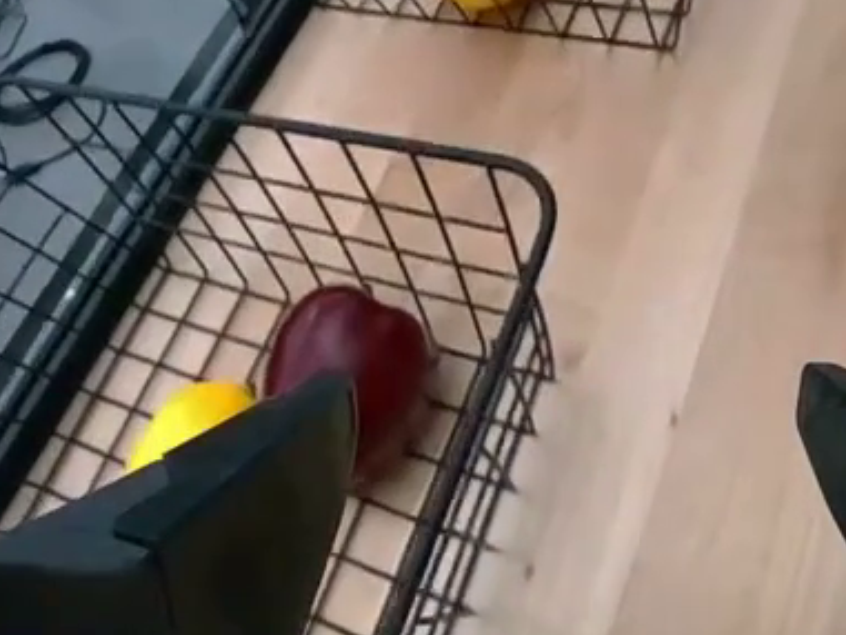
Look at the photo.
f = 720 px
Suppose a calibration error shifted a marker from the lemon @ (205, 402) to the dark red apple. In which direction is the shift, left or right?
right
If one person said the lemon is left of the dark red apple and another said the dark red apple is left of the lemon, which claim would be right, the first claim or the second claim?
the first claim
